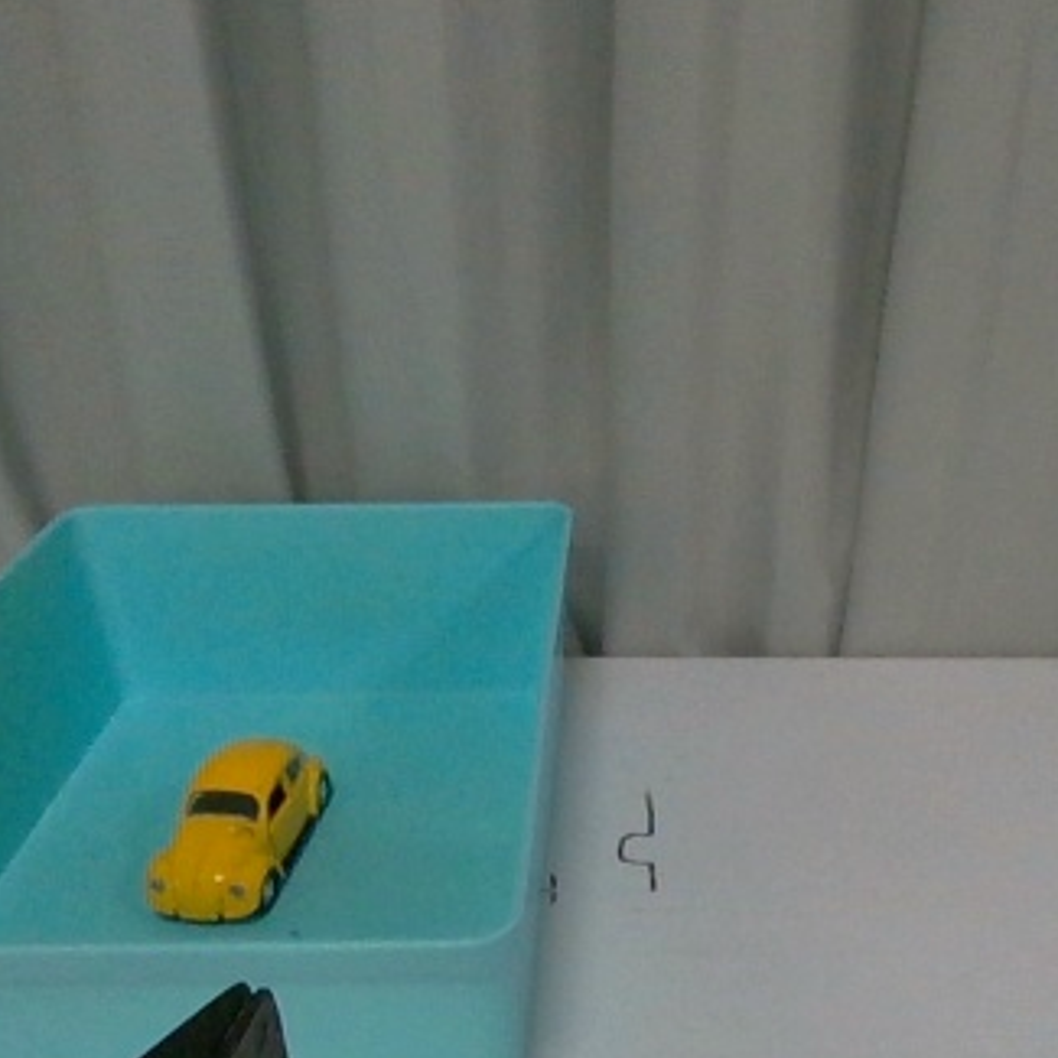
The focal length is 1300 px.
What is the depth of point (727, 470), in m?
0.599
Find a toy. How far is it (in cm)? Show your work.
Pixel: (258, 799)
Endpoints: (189, 921), (286, 744)
Size in the image = sqrt((286 - 189)**2 + (921 - 744)**2) = 202 px
Real size ~ 7.6 cm
Depth = focal length * real size / size in the image = 1300 * 7.6 / 202 = 48.9 cm
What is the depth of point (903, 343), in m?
0.564
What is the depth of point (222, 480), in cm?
59.1
